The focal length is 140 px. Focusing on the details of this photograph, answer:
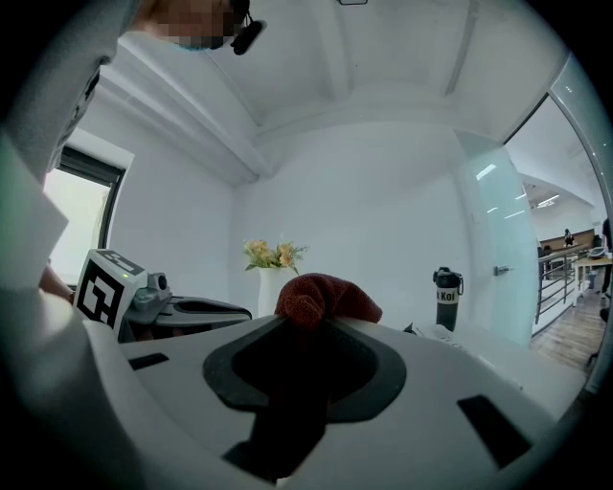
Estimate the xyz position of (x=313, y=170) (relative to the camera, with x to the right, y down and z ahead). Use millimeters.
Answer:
(68, -658, 1210)

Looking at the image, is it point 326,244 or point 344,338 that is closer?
point 344,338

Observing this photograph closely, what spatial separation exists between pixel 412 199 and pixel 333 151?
2.621ft

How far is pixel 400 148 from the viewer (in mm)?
1006

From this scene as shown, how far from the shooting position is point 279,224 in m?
1.236

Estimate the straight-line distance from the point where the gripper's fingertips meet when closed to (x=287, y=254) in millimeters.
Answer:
356

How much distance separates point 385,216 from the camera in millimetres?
989

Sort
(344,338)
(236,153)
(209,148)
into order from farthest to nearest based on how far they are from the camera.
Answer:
(236,153), (209,148), (344,338)

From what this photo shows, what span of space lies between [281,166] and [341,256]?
105.8 cm

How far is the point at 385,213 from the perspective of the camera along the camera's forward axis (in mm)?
992

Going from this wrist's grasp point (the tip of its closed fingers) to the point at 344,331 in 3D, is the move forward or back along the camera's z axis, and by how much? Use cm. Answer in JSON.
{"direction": "back", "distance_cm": 2.8}

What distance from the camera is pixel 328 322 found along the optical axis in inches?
3.71

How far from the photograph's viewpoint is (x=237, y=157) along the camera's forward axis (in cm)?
109.3

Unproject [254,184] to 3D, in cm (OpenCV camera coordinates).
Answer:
(-54.2, -62.7, 139.9)

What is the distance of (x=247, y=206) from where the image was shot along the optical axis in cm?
138.2

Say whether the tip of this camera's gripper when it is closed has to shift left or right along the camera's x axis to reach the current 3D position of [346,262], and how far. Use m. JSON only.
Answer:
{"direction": "right", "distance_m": 0.303}

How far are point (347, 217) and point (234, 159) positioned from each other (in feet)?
3.623

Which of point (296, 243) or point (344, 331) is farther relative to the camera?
point (296, 243)

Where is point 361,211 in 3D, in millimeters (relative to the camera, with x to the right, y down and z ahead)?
(424, -252, 1045)

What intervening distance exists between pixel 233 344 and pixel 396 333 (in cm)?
9.1

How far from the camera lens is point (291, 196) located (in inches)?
48.73

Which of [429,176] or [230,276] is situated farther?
[230,276]

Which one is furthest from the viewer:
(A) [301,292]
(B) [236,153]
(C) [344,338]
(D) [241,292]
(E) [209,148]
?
(D) [241,292]

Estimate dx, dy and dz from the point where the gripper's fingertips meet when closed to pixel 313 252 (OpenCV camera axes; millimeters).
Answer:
(66, 11, 1006)

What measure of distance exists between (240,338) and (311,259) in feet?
3.432

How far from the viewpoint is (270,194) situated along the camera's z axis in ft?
4.303

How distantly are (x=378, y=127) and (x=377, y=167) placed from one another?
0.513 meters
